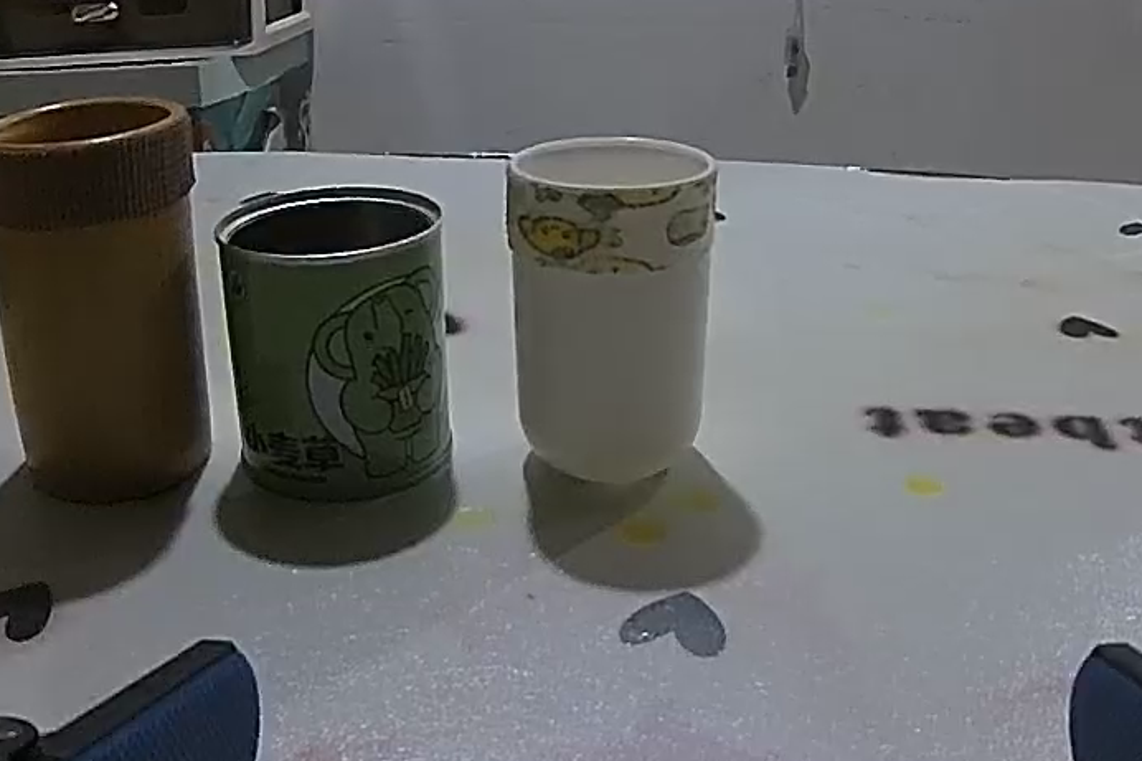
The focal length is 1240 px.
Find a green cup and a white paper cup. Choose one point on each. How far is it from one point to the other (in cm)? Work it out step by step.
Green cup: pixel (332, 274), depth ~ 35.4 cm
White paper cup: pixel (606, 215), depth ~ 34.6 cm
Gap in the image plane ~ 8.3 cm
Depth gap = 35.4 - 34.6 = 0.8 cm
Distance = sqrt(gap in the image plane**2 + depth gap**2) = sqrt(8.3**2 + 0.8**2) = 8.3 cm
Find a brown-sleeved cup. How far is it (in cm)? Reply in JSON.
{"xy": [84, 185], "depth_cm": 33.3}
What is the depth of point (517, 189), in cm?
35.7
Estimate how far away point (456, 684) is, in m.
0.30
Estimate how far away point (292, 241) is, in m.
0.41
